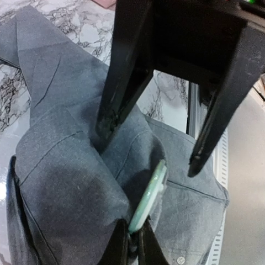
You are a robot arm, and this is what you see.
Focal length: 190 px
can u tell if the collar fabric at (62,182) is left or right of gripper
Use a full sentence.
With the gripper as reference, the collar fabric at (62,182) sits to the left.
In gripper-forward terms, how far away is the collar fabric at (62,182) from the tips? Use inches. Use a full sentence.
Along where the gripper points, the separation between its tips and the collar fabric at (62,182) is 0.6 in.
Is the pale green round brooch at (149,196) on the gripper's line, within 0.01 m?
No
